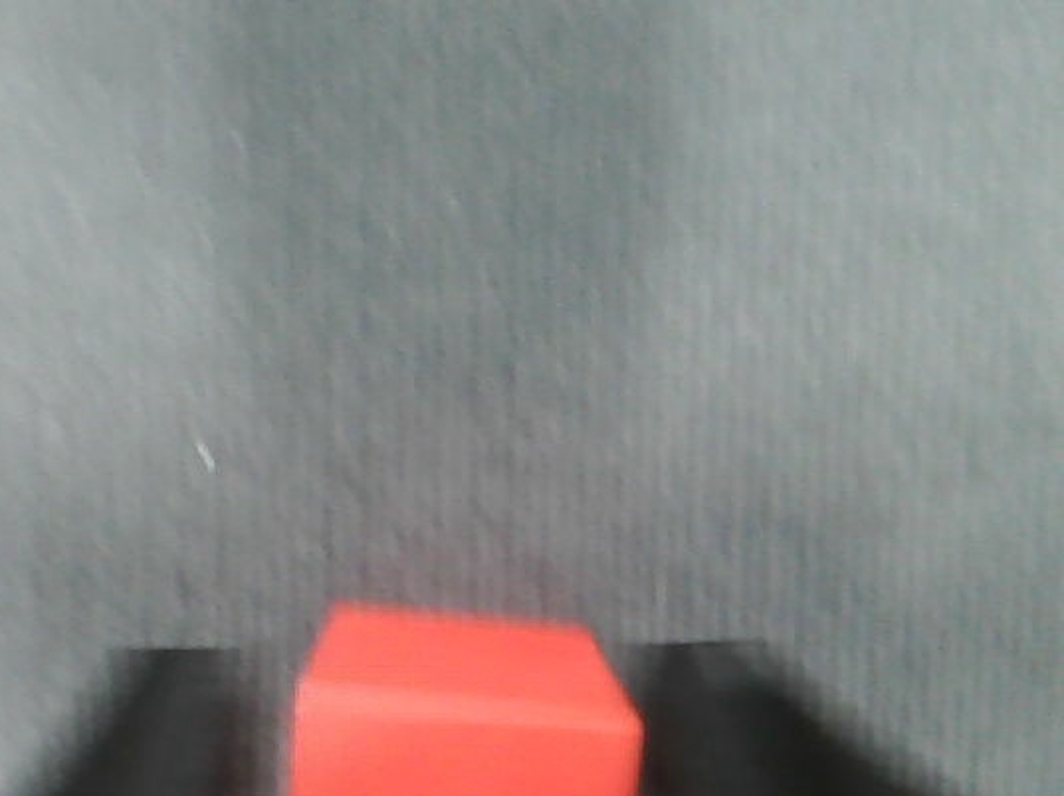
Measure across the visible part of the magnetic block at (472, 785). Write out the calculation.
Physical size ≈ 3.4 cm
Edges: (292, 775), (634, 795)
Apparent size = √((634 − 292)² + (795 − 775)²) = 343 px
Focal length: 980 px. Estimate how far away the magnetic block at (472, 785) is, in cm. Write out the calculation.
Depth = focal length × physical size ÷ apparent size = 980 × 3.4 ÷ 343 = 9.7 cm
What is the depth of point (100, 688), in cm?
13.5
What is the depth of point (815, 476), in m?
0.134
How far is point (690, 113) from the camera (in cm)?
13.1
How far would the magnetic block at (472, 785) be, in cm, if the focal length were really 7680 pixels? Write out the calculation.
Depth = focal length × physical size ÷ apparent size = 7680 × 3.4 ÷ 343 = 76.1 cm
